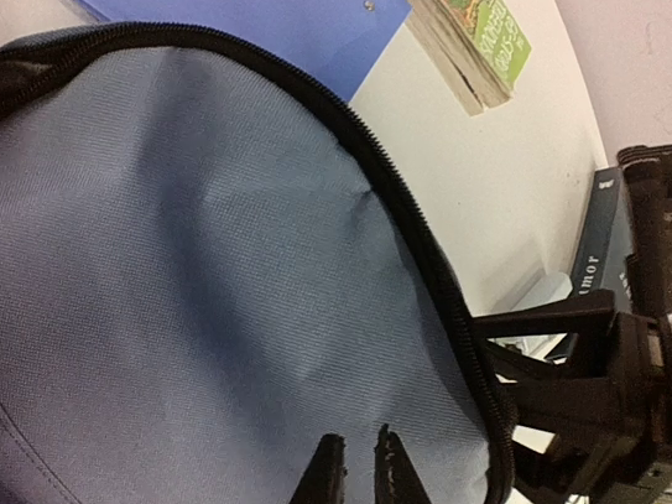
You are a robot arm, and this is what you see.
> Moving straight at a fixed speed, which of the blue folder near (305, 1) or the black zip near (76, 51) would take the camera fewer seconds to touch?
The black zip.
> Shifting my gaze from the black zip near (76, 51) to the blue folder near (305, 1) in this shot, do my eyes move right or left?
Right.
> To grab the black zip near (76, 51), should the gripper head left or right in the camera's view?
Left.
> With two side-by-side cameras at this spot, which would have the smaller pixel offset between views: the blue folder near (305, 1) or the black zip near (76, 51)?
The blue folder.
